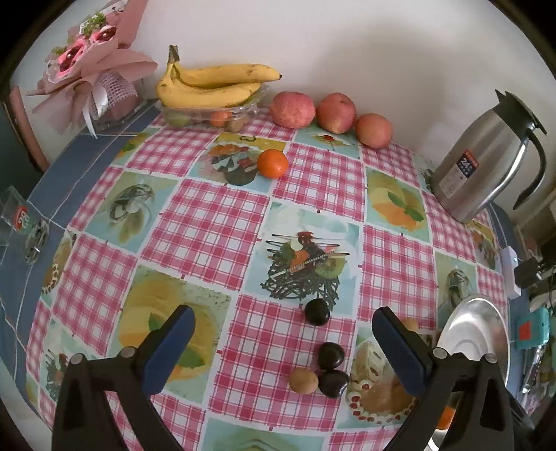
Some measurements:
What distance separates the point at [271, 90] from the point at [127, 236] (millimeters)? 369 mm
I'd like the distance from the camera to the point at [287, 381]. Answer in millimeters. 170 mm
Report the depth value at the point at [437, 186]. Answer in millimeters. 316 mm
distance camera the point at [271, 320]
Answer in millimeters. 197 mm
